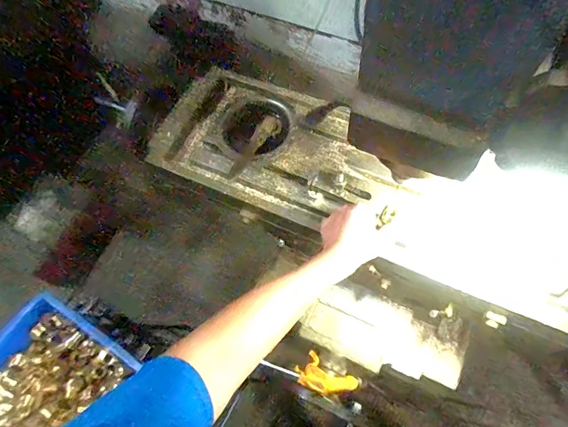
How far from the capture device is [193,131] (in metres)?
0.743

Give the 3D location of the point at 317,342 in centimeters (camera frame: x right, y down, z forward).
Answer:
(6.0, 22.9, 69.5)

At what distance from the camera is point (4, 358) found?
0.671 m

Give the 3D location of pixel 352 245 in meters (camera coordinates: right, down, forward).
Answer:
(0.090, 0.041, 0.507)

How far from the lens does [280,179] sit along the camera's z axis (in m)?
0.649

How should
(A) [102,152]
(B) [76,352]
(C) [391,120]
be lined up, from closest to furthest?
(C) [391,120] < (A) [102,152] < (B) [76,352]

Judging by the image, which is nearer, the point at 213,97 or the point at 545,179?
the point at 545,179

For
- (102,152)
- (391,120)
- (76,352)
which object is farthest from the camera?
(76,352)

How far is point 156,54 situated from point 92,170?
0.725ft

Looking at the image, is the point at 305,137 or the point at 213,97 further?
the point at 213,97

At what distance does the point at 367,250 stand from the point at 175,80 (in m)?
0.466

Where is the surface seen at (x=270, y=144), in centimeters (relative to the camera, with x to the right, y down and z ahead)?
(-2.2, -11.3, 64.7)

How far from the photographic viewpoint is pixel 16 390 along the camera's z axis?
0.639 metres

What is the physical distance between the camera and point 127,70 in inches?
24.61

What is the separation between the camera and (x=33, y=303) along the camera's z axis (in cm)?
64.9

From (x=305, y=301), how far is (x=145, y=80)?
46.7 cm

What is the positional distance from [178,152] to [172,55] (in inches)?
6.62

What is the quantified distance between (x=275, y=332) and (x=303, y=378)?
235mm

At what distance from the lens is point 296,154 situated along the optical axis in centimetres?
65.4

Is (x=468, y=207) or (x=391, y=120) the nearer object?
(x=391, y=120)

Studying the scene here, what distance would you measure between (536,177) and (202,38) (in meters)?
0.641

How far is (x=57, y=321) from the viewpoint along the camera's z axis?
0.705 m

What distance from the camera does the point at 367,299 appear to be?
2.392 ft
